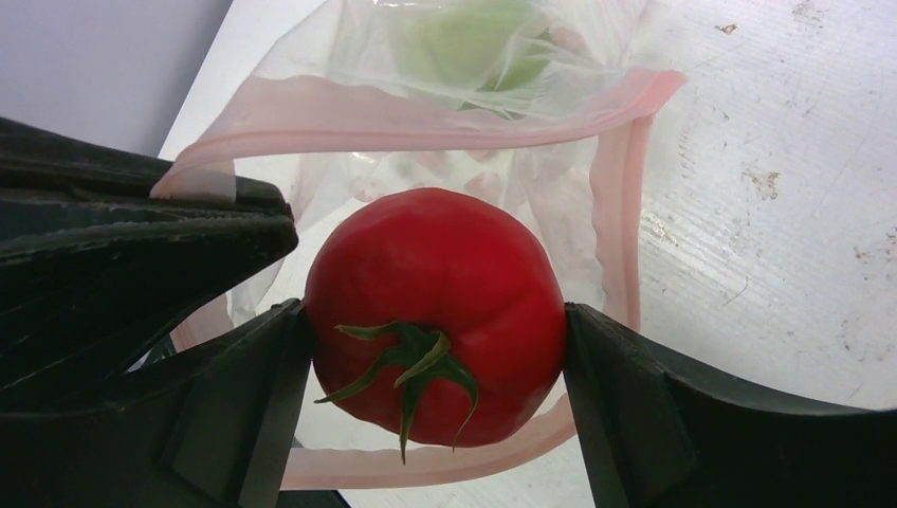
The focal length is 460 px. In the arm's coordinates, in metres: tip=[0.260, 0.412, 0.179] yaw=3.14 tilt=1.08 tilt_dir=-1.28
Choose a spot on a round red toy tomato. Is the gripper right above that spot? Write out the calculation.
Round red toy tomato: at (444, 266)
Going straight down, the gripper lands at: (435, 309)
Offset right in the picture ≈ 0.021 m
Offset up in the picture ≈ 0.010 m
Picture right, in the arm's axes = (cos(yaw), sin(yaw)) = (cos(3.14), sin(3.14)) = (-1.000, 0.002)
Picture up, in the arm's axes = (-sin(yaw), cos(yaw)) = (-0.002, -1.000)
Move = offset right × picture right + offset up × picture up = 0.021 × (-1.000, 0.002) + 0.010 × (-0.002, -1.000) = (-0.021, -0.010) m
New position = tip + move = (0.260, 0.412) + (-0.021, -0.010) = (0.239, 0.402) m
Length of the move = √((-0.021)² + (-0.010)²) = 0.023 m
Lined up (within 0.02 m)? 0.023 ≥ 0.02, so no
